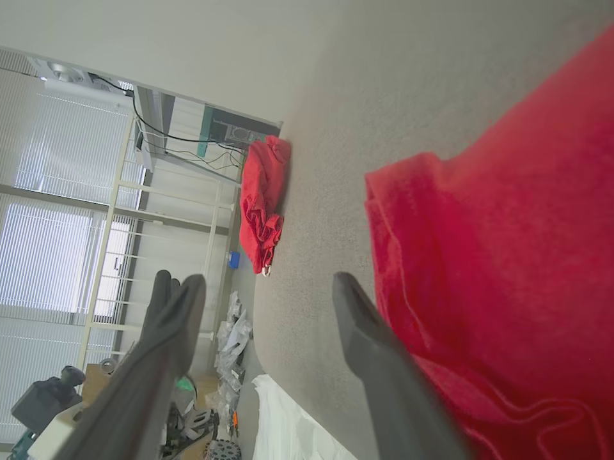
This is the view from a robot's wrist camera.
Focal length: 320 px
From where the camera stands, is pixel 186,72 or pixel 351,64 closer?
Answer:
pixel 351,64
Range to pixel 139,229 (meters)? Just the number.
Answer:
2.17
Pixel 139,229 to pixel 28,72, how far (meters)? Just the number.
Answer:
1.21
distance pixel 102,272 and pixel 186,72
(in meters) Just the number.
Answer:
1.73
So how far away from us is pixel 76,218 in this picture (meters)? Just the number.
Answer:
1.99
